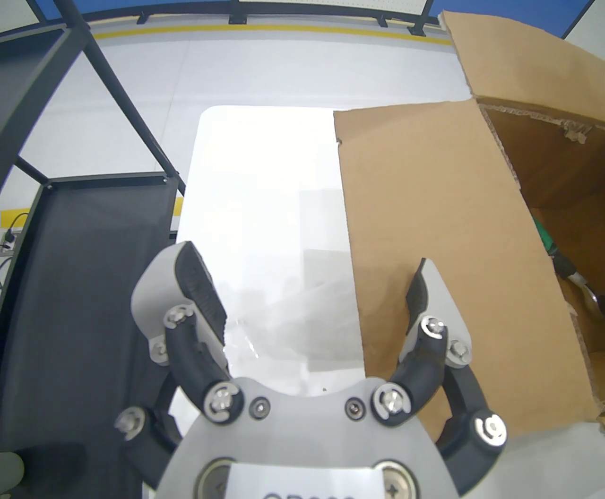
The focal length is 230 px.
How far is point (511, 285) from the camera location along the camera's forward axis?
0.124 metres

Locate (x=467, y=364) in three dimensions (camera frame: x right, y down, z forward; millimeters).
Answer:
(55, 40, 75)

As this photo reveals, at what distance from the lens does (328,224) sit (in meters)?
0.307

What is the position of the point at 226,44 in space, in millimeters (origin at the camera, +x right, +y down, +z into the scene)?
(-583, -1451, 1516)

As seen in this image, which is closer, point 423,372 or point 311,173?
point 423,372

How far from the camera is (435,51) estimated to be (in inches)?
68.11

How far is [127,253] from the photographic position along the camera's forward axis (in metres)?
0.512

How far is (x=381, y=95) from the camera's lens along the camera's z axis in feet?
4.733

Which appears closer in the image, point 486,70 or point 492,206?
point 492,206

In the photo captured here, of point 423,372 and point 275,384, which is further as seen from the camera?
point 275,384

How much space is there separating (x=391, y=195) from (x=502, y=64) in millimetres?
193

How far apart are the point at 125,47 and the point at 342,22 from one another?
165.3 centimetres

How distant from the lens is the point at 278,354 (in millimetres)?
243

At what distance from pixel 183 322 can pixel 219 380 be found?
0.023 m

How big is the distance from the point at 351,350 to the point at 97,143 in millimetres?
1535

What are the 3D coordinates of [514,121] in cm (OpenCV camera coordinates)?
(19.5, -12.2, 19.8)

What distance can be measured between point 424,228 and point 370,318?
0.213 ft

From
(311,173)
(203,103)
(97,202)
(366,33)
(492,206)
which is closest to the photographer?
(492,206)

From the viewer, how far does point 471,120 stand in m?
0.169

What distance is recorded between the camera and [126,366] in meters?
0.431

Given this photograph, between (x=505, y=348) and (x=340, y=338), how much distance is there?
162mm

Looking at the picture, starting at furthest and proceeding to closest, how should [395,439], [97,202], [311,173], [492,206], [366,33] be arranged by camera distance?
[366,33] → [97,202] → [311,173] → [492,206] → [395,439]

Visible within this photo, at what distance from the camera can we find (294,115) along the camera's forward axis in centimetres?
38.0
